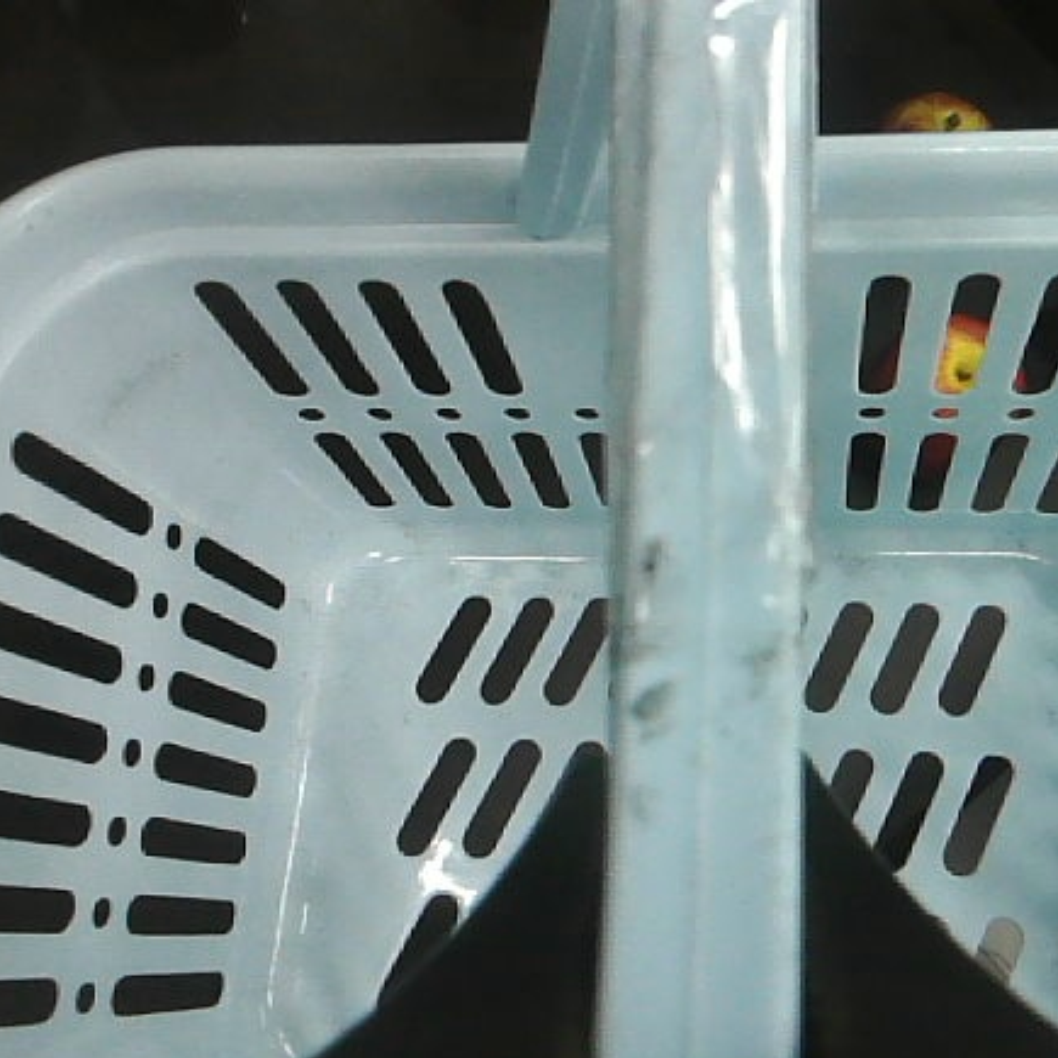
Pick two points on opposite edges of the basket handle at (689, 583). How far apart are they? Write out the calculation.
Physical size ≈ 1.3 cm
Opposite edges: (613, 582), (800, 585)
Apparent size = sqrt((800 - 613)^2 + (585 - 582)^2) = 187 px
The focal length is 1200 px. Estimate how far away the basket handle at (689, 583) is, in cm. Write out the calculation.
Depth = focal length * physical size / apparent size = 1200 * 1.3 / 187 = 8.3 cm
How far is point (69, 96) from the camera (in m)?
0.630
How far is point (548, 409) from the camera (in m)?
0.279
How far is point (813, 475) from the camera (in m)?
0.304
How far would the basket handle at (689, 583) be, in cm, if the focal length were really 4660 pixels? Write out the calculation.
Depth = focal length * physical size / apparent size = 4660 * 1.3 / 187 = 32.4 cm
